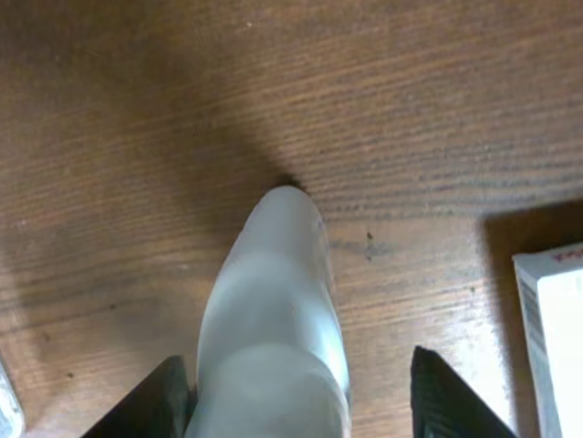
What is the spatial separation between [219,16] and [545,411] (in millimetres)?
198

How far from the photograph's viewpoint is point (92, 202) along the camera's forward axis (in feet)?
0.609

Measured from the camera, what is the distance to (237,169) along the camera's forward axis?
180mm

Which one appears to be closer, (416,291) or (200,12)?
(200,12)

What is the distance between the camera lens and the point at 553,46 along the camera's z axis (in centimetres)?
16.6

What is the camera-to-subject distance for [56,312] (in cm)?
19.8

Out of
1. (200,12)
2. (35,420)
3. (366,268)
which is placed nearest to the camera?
(200,12)

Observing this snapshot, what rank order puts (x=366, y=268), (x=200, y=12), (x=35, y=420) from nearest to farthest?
(x=200, y=12)
(x=366, y=268)
(x=35, y=420)

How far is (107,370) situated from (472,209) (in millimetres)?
169

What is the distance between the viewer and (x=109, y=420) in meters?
0.067

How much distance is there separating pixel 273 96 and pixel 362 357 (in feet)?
0.371

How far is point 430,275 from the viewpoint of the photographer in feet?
0.617

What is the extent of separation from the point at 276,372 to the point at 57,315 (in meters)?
0.153

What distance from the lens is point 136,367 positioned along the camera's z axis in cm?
20.3

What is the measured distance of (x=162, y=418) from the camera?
0.076m

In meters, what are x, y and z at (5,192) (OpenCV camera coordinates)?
(-0.117, -0.011, 0.186)

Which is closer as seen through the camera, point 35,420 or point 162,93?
point 162,93

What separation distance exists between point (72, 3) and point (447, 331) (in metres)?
0.194

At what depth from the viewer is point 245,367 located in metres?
0.085

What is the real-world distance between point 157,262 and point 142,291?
15mm

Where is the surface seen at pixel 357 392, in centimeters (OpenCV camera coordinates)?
(2.9, 7.5, 20.2)

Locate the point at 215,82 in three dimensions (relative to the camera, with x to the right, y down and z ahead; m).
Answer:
(-0.029, -0.051, 0.173)
